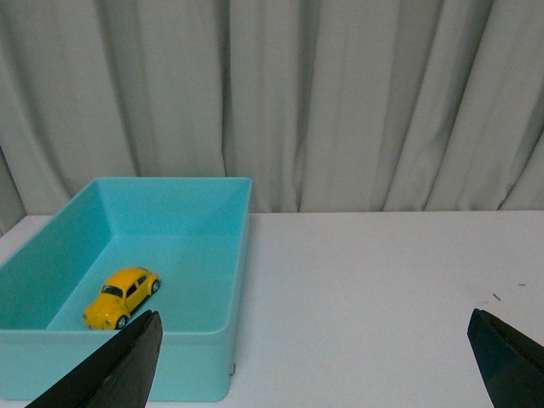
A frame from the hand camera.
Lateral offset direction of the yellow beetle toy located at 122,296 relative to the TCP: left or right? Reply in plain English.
Left, judging by the image.

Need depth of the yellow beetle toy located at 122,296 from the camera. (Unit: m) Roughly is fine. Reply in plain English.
Maybe 0.42m.

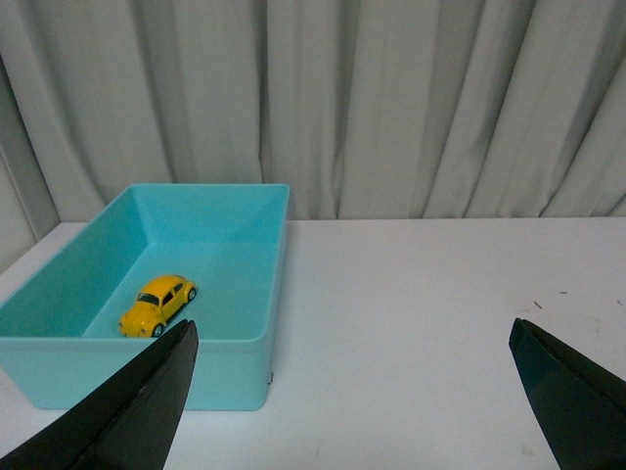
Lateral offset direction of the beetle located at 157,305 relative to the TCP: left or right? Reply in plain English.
Left, judging by the image.

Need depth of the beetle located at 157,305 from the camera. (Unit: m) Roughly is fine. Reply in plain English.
Maybe 0.42m.

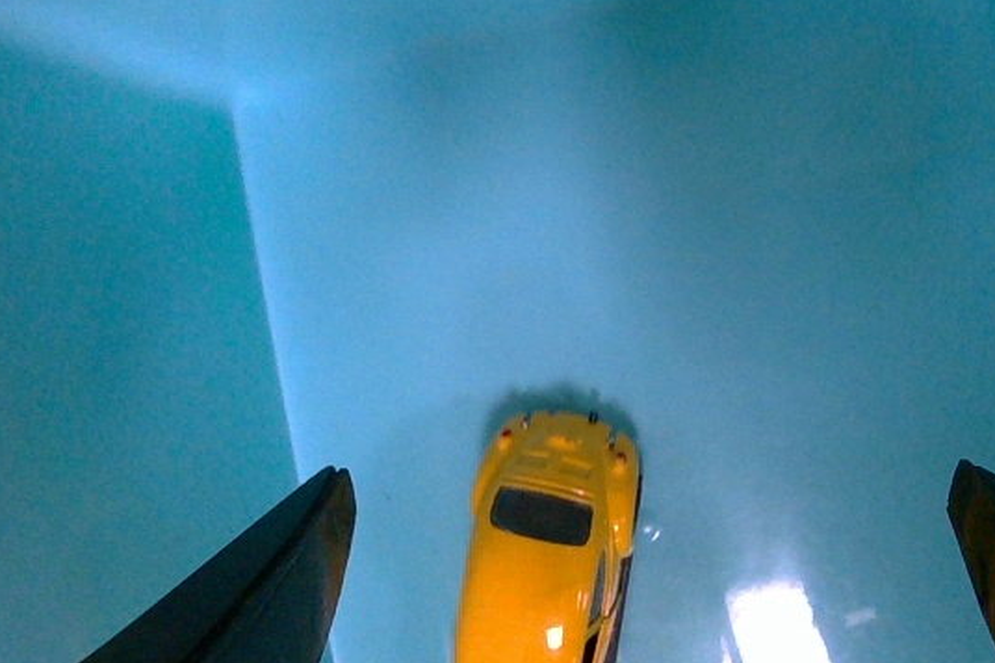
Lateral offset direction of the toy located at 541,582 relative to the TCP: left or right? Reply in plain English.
Left, judging by the image.

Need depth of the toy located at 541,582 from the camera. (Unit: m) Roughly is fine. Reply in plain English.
Maybe 0.19m.

